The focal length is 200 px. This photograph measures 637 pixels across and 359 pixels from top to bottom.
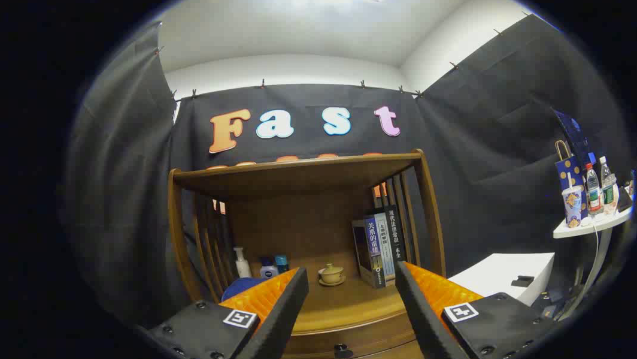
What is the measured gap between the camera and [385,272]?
0.47 m

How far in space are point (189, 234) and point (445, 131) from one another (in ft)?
6.49

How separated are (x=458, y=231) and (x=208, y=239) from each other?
142.8cm

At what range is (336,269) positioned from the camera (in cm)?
57.3

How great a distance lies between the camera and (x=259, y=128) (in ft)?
3.98

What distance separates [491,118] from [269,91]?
1.58 m

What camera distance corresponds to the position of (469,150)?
1042 mm

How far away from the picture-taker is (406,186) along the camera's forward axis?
494 millimetres

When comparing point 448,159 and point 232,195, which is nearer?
point 232,195

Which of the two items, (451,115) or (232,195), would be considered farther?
(451,115)

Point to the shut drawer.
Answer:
[353, 339]

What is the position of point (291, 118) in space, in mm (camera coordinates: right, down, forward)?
(-195, -473, 1267)

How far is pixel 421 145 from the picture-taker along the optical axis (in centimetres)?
136.8

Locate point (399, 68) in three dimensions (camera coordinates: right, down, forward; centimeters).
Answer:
(93.3, -161.5, 191.8)

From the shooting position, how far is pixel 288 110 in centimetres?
128.2

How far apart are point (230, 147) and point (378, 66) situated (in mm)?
1916

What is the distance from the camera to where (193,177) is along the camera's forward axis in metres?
0.35

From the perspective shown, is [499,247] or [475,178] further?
[475,178]
